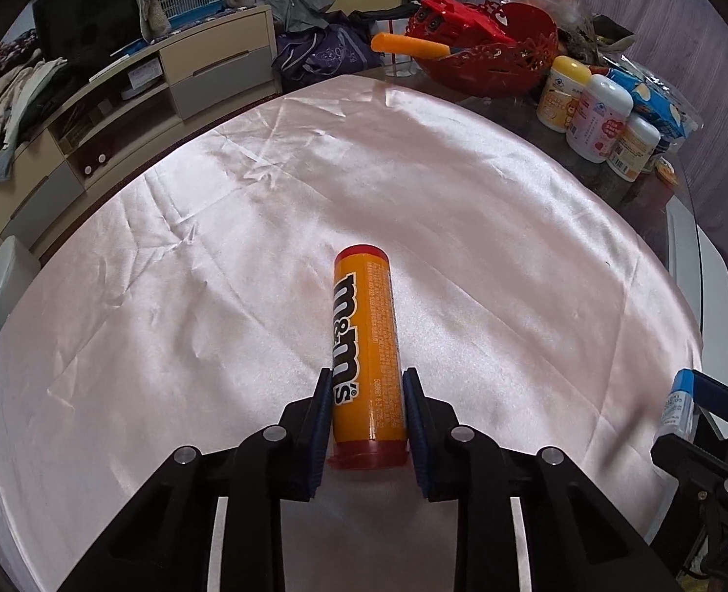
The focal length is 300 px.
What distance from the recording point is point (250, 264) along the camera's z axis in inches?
6.75

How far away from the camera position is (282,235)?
18.1 cm

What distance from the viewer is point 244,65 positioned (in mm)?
903

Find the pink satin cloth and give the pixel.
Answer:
(174, 290)

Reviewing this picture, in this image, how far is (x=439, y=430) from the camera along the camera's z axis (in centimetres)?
8.0

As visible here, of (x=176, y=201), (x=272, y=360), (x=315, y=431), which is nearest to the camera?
(x=315, y=431)

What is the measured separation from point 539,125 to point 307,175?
0.296 m

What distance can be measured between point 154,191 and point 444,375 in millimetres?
279

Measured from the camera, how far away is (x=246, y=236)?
182 millimetres

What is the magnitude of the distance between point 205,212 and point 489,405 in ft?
0.728

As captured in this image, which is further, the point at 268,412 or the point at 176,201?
the point at 176,201

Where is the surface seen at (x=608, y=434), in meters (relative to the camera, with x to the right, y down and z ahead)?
(0.139, 0.079, 0.116)

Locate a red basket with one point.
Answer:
(492, 46)

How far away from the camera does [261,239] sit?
0.591ft

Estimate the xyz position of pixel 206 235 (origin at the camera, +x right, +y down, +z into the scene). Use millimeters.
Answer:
(-108, -42, 184)

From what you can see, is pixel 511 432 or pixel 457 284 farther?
pixel 457 284

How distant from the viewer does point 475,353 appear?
0.471 ft

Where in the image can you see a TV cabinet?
[125, 114]

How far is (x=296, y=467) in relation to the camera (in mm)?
69

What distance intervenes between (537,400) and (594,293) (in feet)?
0.301
